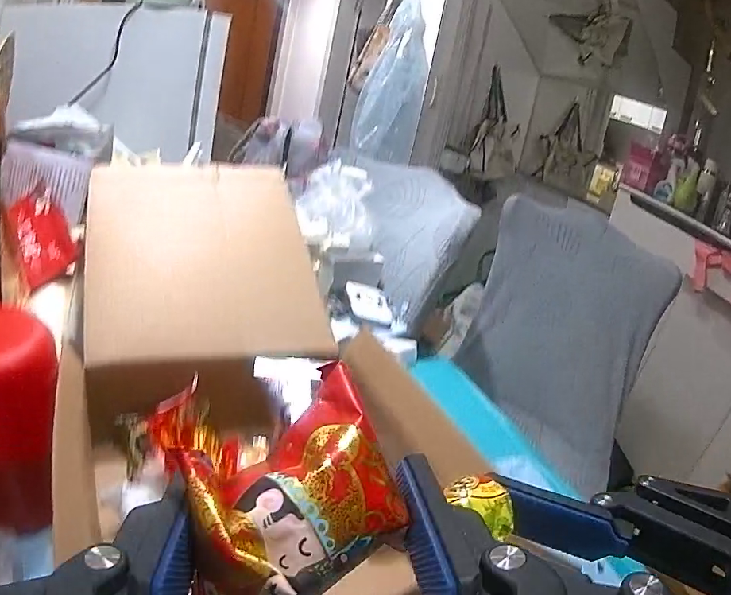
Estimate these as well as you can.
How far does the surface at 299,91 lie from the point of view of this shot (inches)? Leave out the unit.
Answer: 129.8
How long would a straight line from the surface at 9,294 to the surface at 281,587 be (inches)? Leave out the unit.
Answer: 16.9
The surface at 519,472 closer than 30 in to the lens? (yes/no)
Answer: yes
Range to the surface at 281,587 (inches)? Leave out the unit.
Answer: 3.1
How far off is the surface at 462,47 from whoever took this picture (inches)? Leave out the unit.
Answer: 74.4
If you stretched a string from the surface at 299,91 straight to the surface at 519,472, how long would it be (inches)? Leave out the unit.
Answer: 131.5
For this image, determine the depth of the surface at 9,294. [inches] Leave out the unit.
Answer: 14.4
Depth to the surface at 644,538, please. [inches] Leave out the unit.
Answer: 5.1
